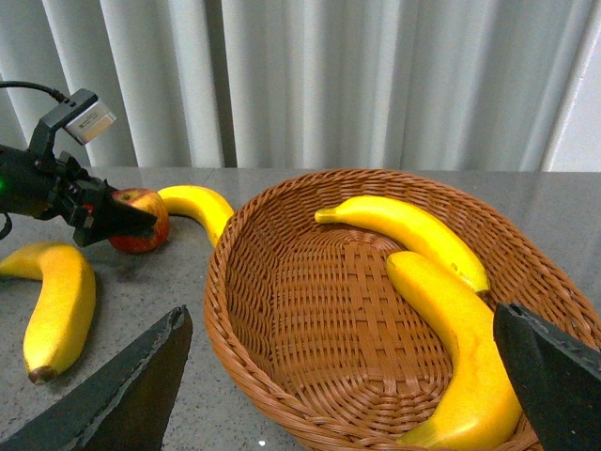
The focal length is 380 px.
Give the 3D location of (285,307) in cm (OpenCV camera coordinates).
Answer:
(-1.3, 6.6, 31.9)

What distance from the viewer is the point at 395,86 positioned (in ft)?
1.917

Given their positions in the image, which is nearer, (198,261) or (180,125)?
(198,261)

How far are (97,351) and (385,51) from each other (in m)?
0.535

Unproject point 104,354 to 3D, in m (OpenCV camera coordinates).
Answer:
(-0.153, 0.097, 0.289)

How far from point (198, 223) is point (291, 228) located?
5.16 inches

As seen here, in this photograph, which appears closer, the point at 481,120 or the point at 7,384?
the point at 7,384

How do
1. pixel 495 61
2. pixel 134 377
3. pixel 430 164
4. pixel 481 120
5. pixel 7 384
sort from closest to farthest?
1. pixel 134 377
2. pixel 7 384
3. pixel 495 61
4. pixel 481 120
5. pixel 430 164

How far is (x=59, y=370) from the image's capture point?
256 mm

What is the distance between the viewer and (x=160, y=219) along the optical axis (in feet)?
1.350

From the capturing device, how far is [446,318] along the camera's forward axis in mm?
270

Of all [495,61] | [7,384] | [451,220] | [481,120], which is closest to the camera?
[7,384]

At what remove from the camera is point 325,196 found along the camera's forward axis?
0.429 meters

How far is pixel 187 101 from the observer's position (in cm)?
61.3

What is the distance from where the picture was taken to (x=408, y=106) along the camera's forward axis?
632mm

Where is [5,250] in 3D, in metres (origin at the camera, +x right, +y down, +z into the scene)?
(-0.333, 0.023, 0.417)

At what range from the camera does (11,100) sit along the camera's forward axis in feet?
1.975

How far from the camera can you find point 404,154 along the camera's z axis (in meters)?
0.671

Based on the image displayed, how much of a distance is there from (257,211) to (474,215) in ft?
0.697

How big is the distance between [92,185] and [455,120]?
545 mm

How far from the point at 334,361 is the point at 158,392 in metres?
0.209

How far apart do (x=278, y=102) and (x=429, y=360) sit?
1.592 feet

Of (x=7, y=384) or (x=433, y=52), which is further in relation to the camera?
(x=433, y=52)
